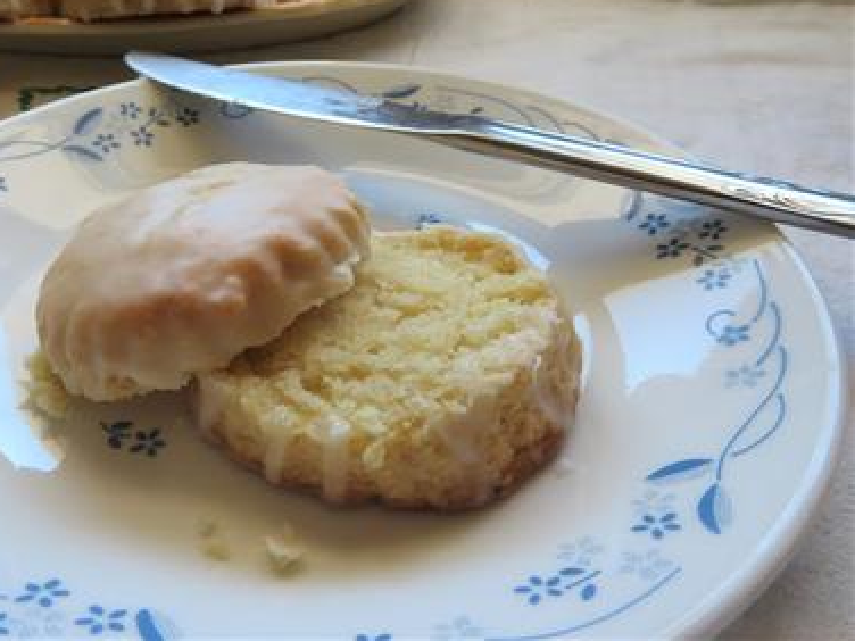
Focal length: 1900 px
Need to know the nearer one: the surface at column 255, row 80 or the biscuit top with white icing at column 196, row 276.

The biscuit top with white icing at column 196, row 276

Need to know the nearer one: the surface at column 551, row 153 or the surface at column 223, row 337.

The surface at column 223, row 337

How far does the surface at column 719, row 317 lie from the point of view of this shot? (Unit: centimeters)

Around 35.1 centimetres

